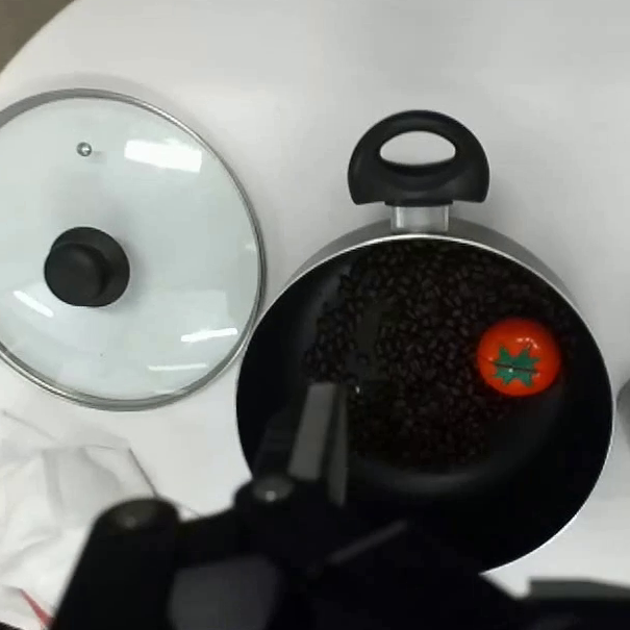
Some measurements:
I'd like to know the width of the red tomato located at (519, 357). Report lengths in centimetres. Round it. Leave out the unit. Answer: 6
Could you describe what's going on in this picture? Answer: A dark cooking pot sits on a white surface, holding a layer of dark beans and a red item with a green star-shaped top. A clear lid with a black knob lies to the left, with a white cloth below it. Part of a black gripper reaches in from the bottom of the view.
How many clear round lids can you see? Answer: Just one.
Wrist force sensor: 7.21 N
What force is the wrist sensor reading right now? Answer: The wrist force sensor reads 7.21 N.
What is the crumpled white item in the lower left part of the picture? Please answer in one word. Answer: Cloth
